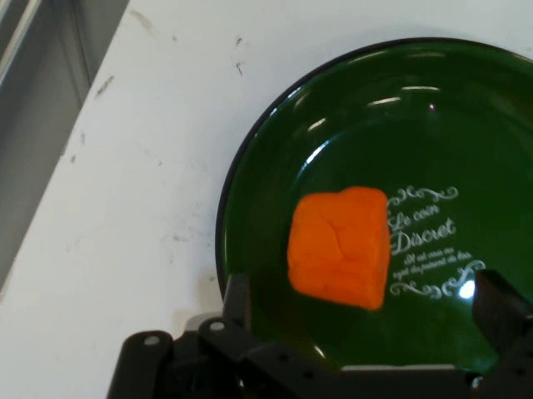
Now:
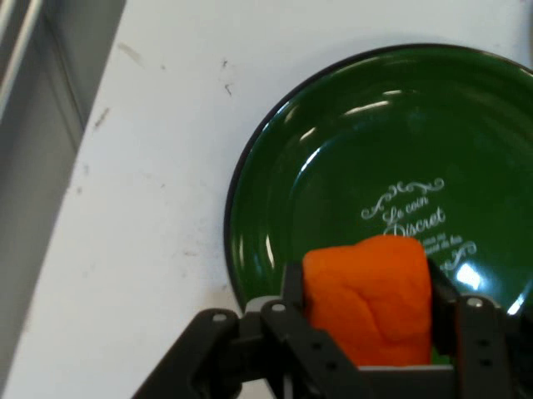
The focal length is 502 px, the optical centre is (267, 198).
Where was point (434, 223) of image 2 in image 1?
[442, 234]
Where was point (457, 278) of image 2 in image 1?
[459, 295]
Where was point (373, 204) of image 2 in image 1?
hidden
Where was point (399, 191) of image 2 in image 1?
[408, 196]
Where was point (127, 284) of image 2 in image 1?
[112, 263]
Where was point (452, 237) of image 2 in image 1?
[460, 252]
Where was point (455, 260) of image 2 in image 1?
[461, 277]
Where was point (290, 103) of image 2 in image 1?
[301, 89]
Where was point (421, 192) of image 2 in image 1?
[432, 199]
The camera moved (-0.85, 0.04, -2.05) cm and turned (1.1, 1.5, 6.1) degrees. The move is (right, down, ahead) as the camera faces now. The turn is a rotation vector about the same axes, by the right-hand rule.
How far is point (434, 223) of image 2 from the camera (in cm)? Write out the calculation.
Match in image 1: (442, 234)
Lens distortion: small
With the camera's turn undone = (442, 234) rotated by (-1.1, -1.5, -6.1) degrees = (431, 225)
Shift in x = 431 - 434 = -3 px, too small to triangulate
Depth ≈ 31.3 cm
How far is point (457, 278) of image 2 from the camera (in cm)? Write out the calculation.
Match in image 1: (459, 295)
Lens distortion: small
With the camera's turn undone = (459, 295) rotated by (-1.1, -1.5, -6.1) degrees = (454, 284)
Shift in y = 284 - 278 = 6 px, too small to triangulate
Depth ≈ 30.4 cm
